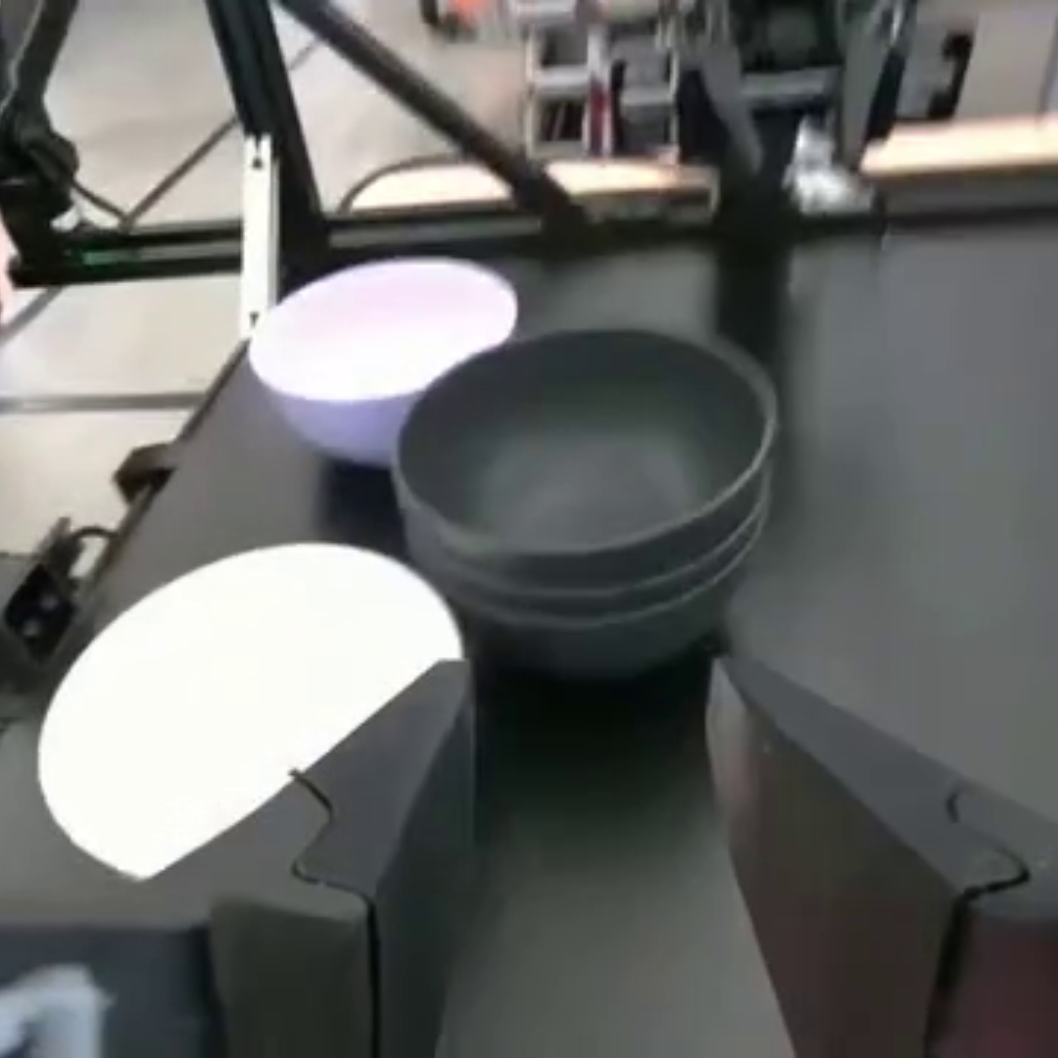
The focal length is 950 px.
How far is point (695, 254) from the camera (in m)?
0.691
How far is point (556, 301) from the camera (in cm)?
66.6
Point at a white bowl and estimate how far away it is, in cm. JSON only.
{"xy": [268, 650], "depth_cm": 38.2}
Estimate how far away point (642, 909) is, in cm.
33.5
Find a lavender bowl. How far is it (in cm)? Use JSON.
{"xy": [365, 336], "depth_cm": 56.8}
